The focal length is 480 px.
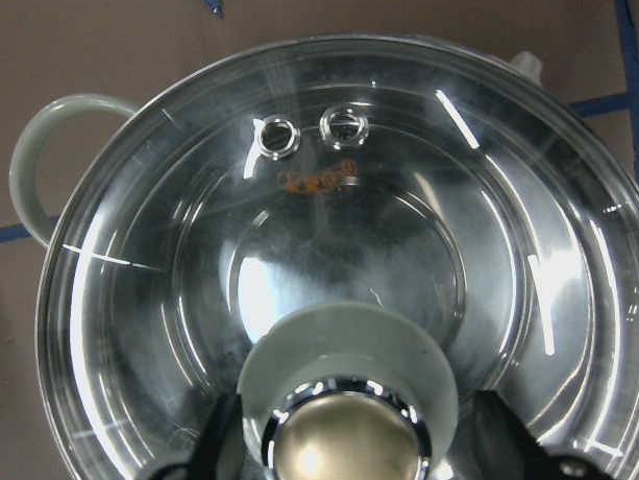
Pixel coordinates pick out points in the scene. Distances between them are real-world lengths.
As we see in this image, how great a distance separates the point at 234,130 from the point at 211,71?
0.029 metres

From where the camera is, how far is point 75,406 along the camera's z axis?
19.1 centimetres

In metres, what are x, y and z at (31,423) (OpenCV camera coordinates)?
(-0.204, 0.130, 0.344)

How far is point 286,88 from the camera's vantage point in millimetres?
179

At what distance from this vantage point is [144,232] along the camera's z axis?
0.201 m

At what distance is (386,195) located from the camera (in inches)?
9.50

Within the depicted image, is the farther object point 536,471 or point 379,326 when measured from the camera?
point 379,326

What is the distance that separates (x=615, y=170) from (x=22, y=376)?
0.373m

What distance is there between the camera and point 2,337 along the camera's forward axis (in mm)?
333

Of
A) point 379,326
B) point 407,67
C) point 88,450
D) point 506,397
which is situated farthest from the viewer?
point 506,397

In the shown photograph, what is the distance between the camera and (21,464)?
35.0cm

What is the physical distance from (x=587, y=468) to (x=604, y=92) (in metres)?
0.251

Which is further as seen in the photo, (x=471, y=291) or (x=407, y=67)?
(x=471, y=291)

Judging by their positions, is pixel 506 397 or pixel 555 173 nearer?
pixel 555 173

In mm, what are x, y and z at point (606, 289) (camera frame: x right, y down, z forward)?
(108, 19, 181)

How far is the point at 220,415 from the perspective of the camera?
132 millimetres

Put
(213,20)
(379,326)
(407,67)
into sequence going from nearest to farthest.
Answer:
(379,326) < (407,67) < (213,20)

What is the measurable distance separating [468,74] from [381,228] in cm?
9.8

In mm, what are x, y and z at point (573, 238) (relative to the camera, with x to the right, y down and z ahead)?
(98, -1, 185)

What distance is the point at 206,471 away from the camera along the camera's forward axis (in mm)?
109

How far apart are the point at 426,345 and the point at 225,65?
116 mm

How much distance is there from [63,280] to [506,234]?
18.9cm

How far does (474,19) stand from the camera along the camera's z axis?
0.918 ft
